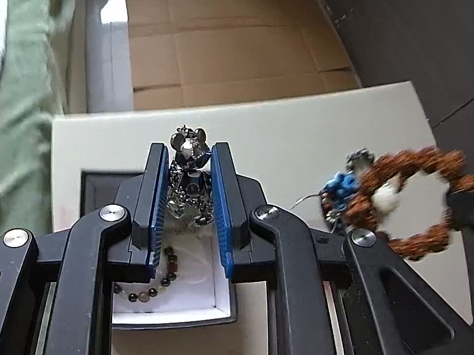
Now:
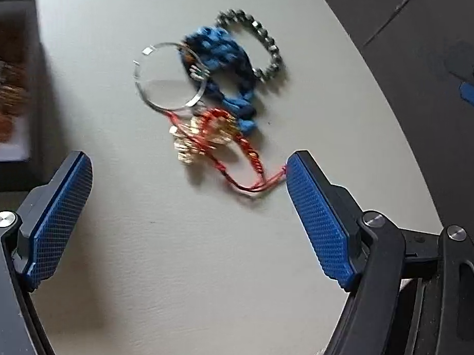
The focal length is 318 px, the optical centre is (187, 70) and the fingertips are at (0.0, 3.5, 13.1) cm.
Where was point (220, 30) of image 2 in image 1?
[351, 177]
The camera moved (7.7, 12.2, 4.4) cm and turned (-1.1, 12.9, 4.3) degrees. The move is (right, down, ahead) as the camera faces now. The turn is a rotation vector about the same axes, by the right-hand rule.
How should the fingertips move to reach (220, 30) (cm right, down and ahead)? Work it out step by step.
In image 1: (351, 177)
Lens distortion: too large to triangulate
Estimated depth ~ 25.6 cm
Right of the camera = (x - centre x) * depth / focal length = (220 - 187) * 25.6 / 318 = 2.7 cm
Down from the camera = (y - centre y) * depth / focal length = (30 - 70) * 25.6 / 318 = -3.2 cm
From the fingertips = (right, down, depth) - fingertips = (2.7, -3.2, 25.6) - (0.0, 3.5, 13.1) = (2.7, -6.7, 12.5) cm
Between the fingers? no
